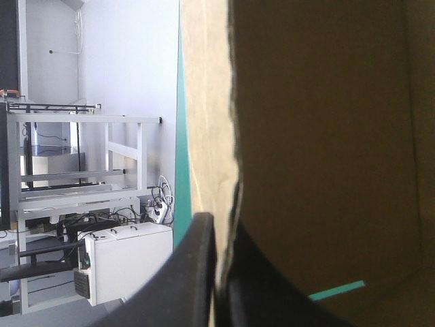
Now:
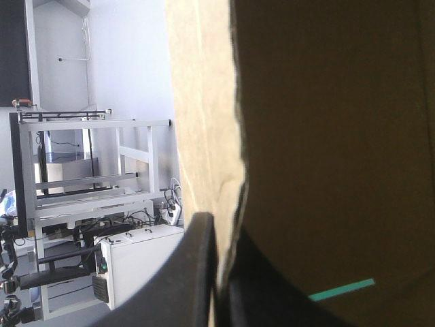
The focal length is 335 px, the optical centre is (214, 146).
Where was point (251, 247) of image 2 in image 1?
on the gripper
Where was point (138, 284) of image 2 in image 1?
[121, 281]
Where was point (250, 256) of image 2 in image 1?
on the gripper
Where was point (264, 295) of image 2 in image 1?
on the gripper
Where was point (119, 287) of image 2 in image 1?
[102, 283]
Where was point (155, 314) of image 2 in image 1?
on the gripper
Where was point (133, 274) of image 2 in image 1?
[116, 270]
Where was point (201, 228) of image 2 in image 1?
on the gripper
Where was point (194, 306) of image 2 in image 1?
on the gripper
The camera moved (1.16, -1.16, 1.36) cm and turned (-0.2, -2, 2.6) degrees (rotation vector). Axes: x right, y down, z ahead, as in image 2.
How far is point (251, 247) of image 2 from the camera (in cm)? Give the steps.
In image 1: it moves with the camera, so can't triangulate
Depth ≈ 9.0 cm
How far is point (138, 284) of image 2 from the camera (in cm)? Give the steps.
In image 1: (121, 281)
Lens distortion: small
With the camera's turn undone = (121, 281) rotated by (0.2, 2, -2.6) degrees = (140, 282)
Shift in x = 140 − 138 = 2 px, too small to triangulate
Depth ≈ 366.9 cm
